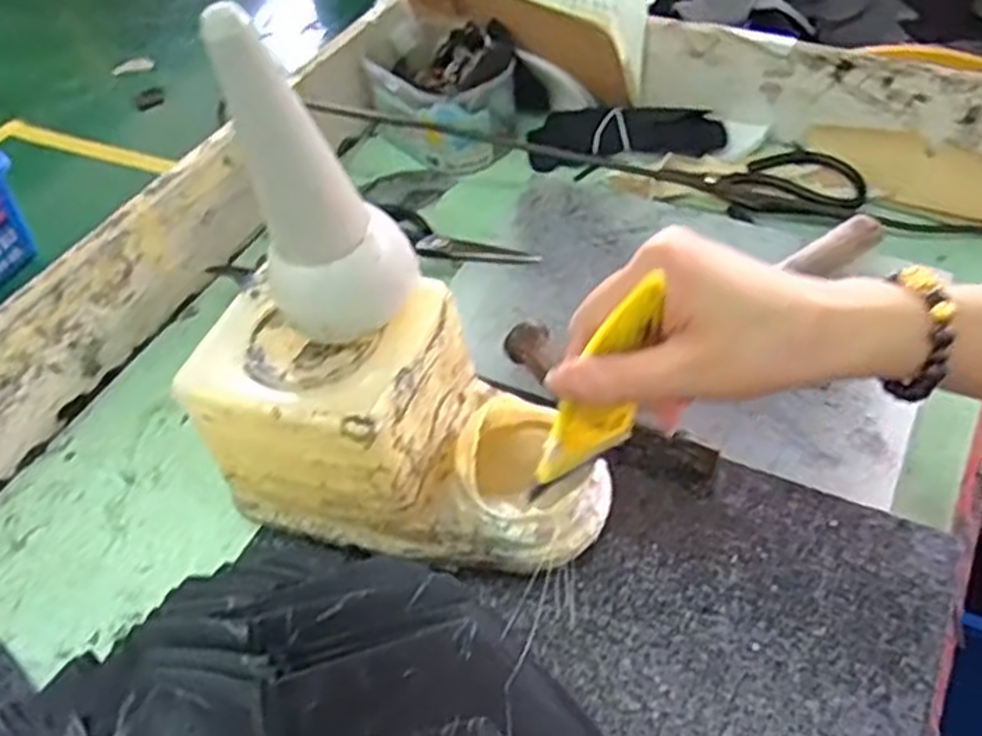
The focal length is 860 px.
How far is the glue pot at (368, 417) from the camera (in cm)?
43.9
